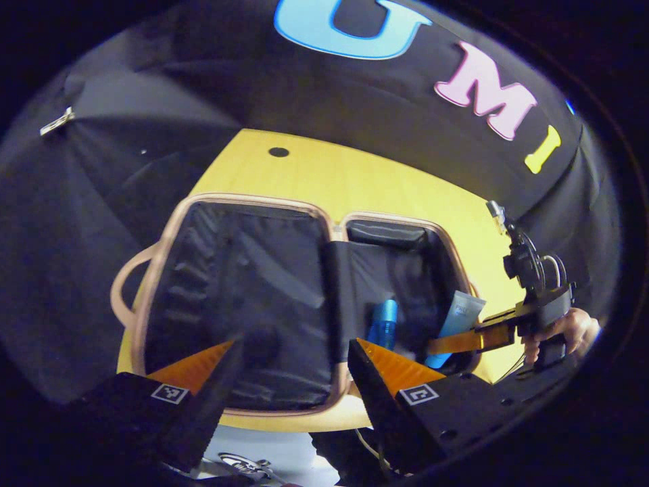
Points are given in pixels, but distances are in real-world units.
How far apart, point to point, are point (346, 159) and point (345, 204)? ~8.3 inches
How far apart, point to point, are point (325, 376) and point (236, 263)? ~7.2 inches
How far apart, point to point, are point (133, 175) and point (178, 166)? ~5.8 inches
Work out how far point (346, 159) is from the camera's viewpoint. ~22.3 inches
